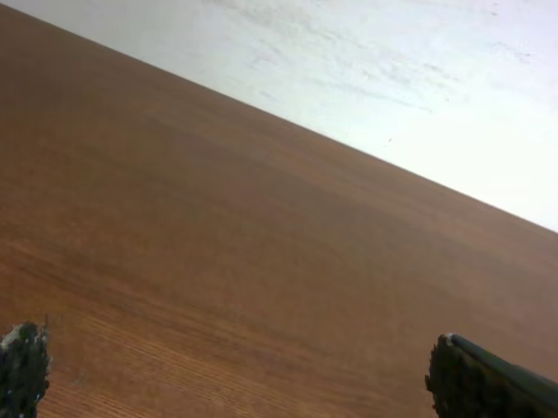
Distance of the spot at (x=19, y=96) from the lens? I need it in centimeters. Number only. 42.5
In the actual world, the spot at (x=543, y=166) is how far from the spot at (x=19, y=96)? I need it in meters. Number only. 0.691
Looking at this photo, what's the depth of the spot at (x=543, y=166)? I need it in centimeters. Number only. 61.8
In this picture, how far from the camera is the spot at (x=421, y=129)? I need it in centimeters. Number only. 61.3
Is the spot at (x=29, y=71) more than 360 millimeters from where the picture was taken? Yes
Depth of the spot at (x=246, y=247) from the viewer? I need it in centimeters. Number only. 37.8
